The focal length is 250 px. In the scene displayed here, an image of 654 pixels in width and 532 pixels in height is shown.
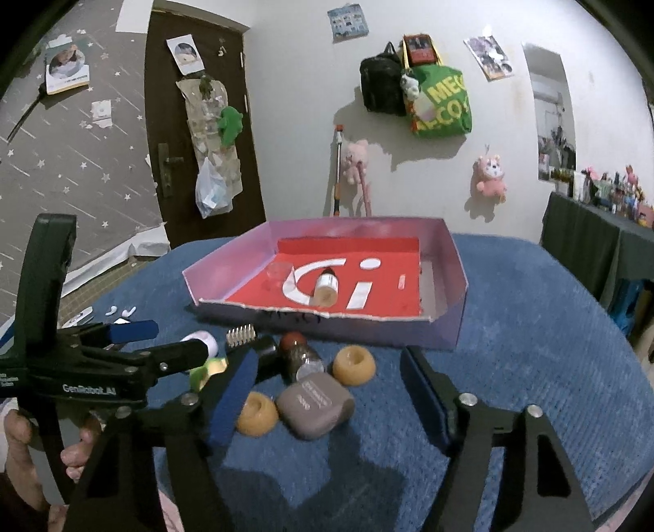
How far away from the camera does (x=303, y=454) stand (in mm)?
142

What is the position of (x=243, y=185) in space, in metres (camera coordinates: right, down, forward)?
(-0.529, -0.612, 1.420)

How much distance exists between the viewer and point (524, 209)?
1.059 meters

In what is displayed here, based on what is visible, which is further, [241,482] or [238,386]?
[241,482]

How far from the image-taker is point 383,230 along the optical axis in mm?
394

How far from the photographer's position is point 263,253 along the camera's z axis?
0.446 m

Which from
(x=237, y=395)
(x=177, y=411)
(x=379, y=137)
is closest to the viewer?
(x=177, y=411)

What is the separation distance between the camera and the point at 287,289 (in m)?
0.354

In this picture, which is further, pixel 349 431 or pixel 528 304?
pixel 528 304

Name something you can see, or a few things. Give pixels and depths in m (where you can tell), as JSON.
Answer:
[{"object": "shallow red-floored box tray", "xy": [450, 262]}, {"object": "small bottle", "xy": [325, 287], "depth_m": 0.292}, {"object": "grey case", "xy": [315, 403], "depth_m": 0.162}]

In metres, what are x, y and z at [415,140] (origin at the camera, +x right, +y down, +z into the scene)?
(0.476, -0.775, 1.132)

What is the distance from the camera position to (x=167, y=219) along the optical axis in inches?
36.65

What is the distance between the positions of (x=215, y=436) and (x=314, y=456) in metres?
0.108

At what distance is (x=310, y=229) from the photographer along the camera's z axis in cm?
43.7

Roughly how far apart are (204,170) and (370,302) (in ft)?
3.864

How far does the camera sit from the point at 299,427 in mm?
149

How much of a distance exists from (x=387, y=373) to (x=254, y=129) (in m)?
1.715

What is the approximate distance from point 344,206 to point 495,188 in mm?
884
